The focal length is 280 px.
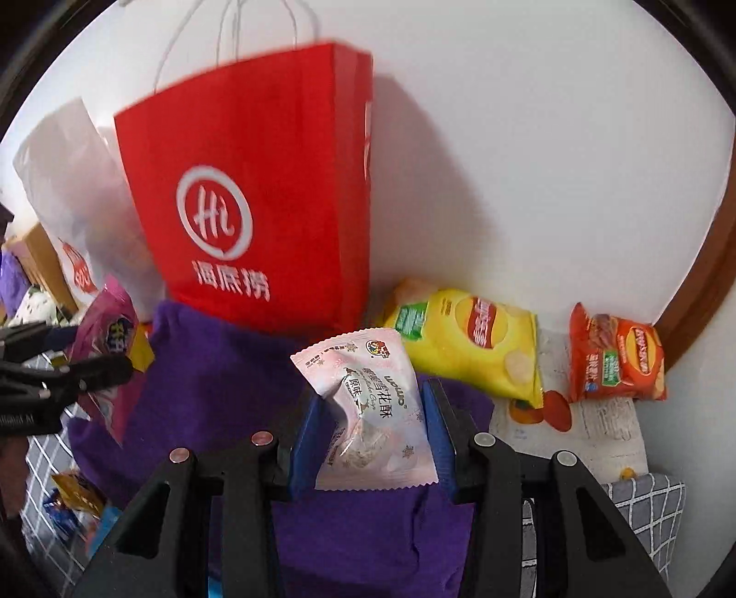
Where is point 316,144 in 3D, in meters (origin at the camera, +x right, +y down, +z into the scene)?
(-0.033, -0.096, 0.139)

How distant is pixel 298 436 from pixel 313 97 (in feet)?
0.52

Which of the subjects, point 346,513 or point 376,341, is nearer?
point 376,341

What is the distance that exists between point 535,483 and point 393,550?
153 mm

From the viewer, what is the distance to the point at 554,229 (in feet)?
0.82

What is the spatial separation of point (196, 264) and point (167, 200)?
7.1 cm

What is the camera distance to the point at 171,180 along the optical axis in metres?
0.17

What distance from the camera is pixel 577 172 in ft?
0.65

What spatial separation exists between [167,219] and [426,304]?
0.27 metres

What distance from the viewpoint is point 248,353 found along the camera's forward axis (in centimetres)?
25.7

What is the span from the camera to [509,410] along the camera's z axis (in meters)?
0.25

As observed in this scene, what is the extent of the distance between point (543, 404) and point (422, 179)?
0.866ft

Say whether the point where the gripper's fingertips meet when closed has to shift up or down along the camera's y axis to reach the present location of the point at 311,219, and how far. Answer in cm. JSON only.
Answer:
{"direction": "up", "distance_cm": 9.8}

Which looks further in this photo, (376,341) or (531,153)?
(531,153)

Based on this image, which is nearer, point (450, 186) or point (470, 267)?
point (450, 186)

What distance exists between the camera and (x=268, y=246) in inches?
7.90

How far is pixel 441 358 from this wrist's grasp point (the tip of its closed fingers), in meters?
0.14

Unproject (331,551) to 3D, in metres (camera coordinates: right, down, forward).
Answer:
(-0.031, 0.171, 0.148)

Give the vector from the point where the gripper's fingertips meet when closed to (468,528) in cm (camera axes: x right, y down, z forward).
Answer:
(6.2, 10.9, 1.3)

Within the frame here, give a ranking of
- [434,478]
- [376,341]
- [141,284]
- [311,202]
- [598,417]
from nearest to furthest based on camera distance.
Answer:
[434,478]
[376,341]
[311,202]
[598,417]
[141,284]

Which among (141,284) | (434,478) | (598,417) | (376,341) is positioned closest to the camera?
(434,478)

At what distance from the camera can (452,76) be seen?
0.17 metres

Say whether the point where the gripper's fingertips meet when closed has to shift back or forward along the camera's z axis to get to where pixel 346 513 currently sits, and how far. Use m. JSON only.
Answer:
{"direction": "forward", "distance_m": 0.042}

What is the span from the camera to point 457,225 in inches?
10.78

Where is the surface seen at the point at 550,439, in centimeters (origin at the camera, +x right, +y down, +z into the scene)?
(17.6, 12.6, 22.3)

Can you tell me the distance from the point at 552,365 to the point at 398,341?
267mm

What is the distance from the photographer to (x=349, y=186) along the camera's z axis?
0.599ft
